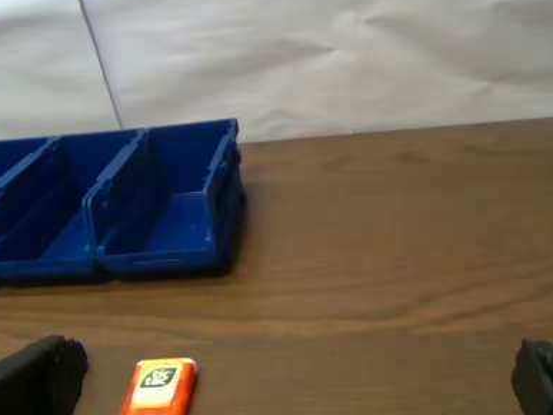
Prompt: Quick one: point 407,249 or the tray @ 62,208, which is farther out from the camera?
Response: The tray @ 62,208 is further.

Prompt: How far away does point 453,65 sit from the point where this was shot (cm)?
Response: Roughly 55.1 cm from the viewpoint.

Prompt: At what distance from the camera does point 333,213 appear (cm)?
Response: The depth is 45.7 cm.

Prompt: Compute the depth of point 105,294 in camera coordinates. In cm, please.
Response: The camera is 40.1 cm from point 105,294.

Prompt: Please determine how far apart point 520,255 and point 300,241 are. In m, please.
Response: Roughly 0.184 m.

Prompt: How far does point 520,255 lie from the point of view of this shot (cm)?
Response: Around 36.6 cm.

